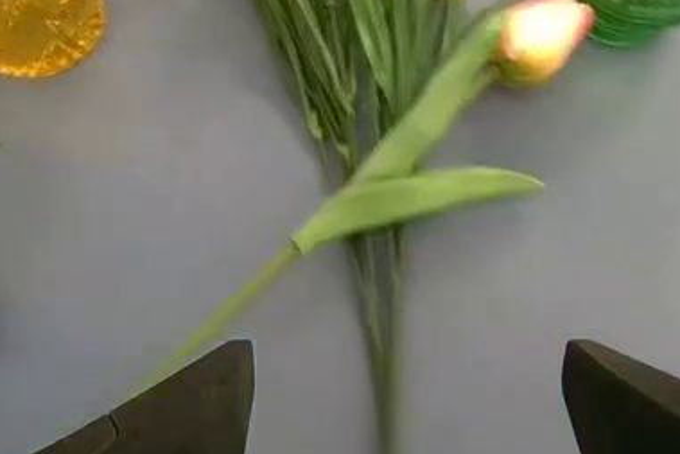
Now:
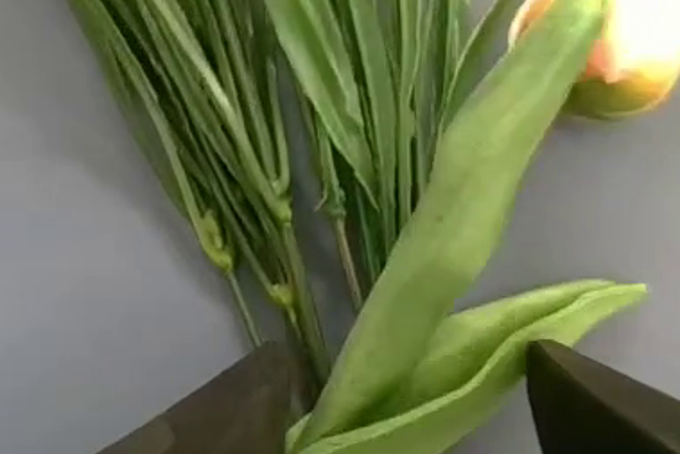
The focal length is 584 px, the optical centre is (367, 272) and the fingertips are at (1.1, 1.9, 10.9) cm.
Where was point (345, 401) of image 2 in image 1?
[364, 176]
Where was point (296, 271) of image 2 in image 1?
[354, 143]
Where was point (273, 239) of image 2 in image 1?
[343, 124]
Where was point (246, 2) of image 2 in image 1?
[344, 16]
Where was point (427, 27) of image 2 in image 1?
[435, 32]
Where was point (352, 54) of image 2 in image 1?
[392, 41]
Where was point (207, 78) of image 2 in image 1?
[321, 46]
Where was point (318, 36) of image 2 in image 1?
[379, 31]
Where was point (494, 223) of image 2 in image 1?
[447, 117]
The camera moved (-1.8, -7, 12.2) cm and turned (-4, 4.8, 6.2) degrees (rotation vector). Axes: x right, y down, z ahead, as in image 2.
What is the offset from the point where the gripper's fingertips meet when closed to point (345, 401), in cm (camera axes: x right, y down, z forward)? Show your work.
Same point in image 1: (364, 176)
Lens distortion: small
With the camera's turn undone = (364, 176) rotated by (4, -4.8, -6.2) degrees = (302, 137)
Shift in y = 137 - 401 = -264 px
Pixels from centre = 137 - 272 = -135 px
Depth = (focal length * move down - pixels from centre * move ahead) / shift = (584 * (-7) - (-135) * 12.2) / (-264) = (-4088 - (-1647)) / (-264) = -2441 / (-264) = 9.2 cm
Right of the camera = (x - centre x) * depth / focal length = (345 - 367) * 9.2 / 584 = -0.3 cm
Down from the camera = (y - centre y) * depth / focal length = (401 - 272) * 9.2 / 584 = 2.0 cm
From the fingertips = (right, down, depth) - fingertips = (-0.3, 2.0, 9.2) - (1.1, 1.9, 10.9) = (-1.4, 0.1, -1.7) cm
Would closing now pinch that exact spot? yes
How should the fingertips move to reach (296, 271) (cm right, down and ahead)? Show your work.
Same point in image 1: (354, 143)
Lens distortion: small
With the camera's turn undone = (354, 143) rotated by (4, -4.8, -6.2) degrees = (288, 103)
Shift in y = 103 - 271 = -168 px
Pixels from centre = 103 - 272 = -169 px
Depth = (focal length * move down - pixels from centre * move ahead) / shift = (584 * (-7) - (-169) * 12.2) / (-168) = (-4088 - (-2061.8)) / (-168) = -2026.2 / (-168) = 12.1 cm
Right of the camera = (x - centre x) * depth / focal length = (296 - 367) * 12.1 / 584 = -1.5 cm
Down from the camera = (y - centre y) * depth / focal length = (271 - 272) * 12.1 / 584 = 0.0 cm
From the fingertips = (right, down, depth) - fingertips = (-1.5, 0.0, 12.1) - (1.1, 1.9, 10.9) = (-2.6, -1.9, 1.2) cm
Would closing now pinch that exact spot? no
